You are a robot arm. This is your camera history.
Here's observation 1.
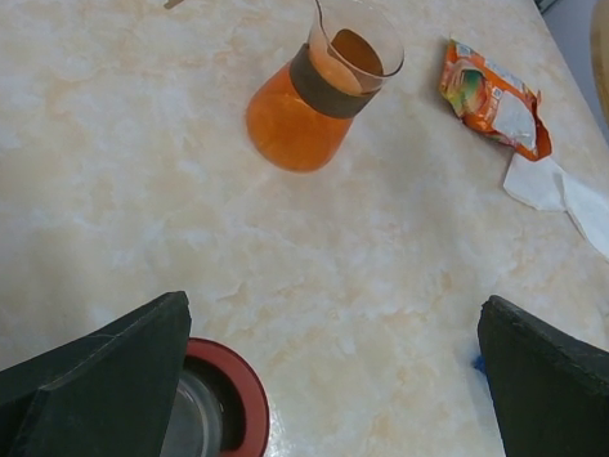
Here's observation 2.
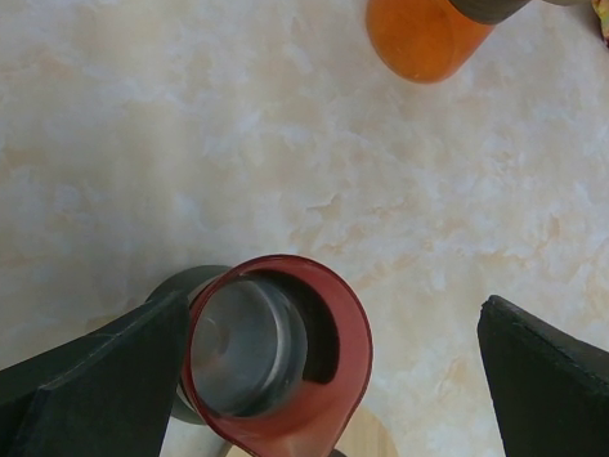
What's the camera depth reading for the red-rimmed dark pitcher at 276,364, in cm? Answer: 30.3 cm.
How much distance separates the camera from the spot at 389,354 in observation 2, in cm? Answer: 34.3 cm.
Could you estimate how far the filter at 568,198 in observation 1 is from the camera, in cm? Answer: 62.9 cm.
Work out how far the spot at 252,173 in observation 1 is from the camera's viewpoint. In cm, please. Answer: 43.4 cm.
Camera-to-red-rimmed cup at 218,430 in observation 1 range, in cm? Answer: 27.7 cm.
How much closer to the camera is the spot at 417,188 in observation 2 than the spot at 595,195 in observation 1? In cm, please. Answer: 28.7 cm.
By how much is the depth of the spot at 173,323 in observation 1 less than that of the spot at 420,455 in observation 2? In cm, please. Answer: 20.2 cm.
